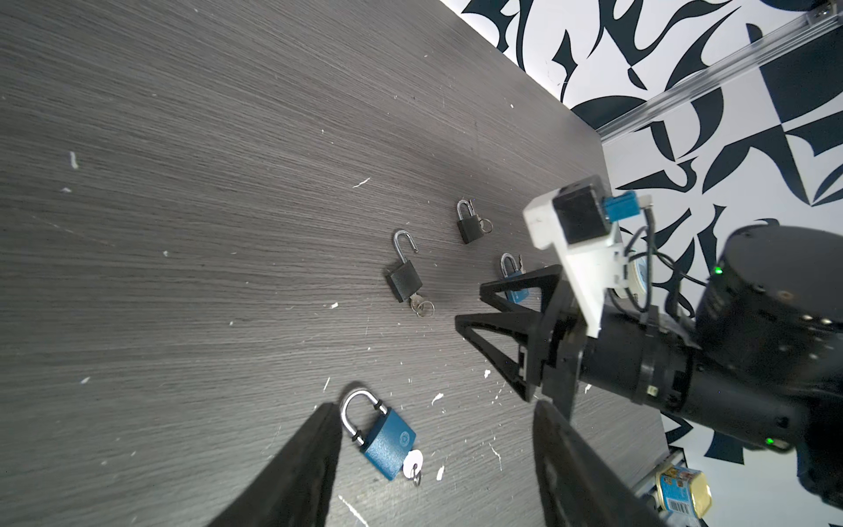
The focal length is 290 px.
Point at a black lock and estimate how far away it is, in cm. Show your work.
Location: (405, 282)
Opposite edges: (398, 230), (406, 299)
Span in pixels = sqrt((406 - 398)^2 + (299 - 230)^2) = 69 px
Real span ≈ 6.9 cm
Distance = focal length * real span / span in pixels = 290 * 6.9 / 69 = 29.0 cm
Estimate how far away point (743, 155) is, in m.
0.614
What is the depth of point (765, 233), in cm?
15.1
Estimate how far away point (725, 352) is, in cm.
15.6
